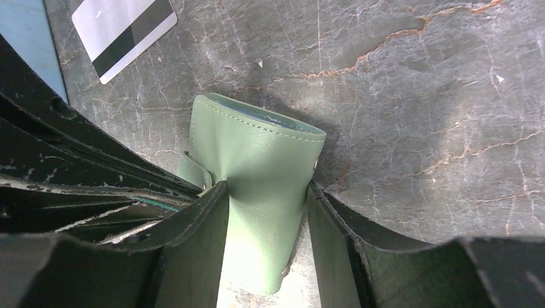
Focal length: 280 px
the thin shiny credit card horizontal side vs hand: left
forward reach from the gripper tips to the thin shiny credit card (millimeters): 100
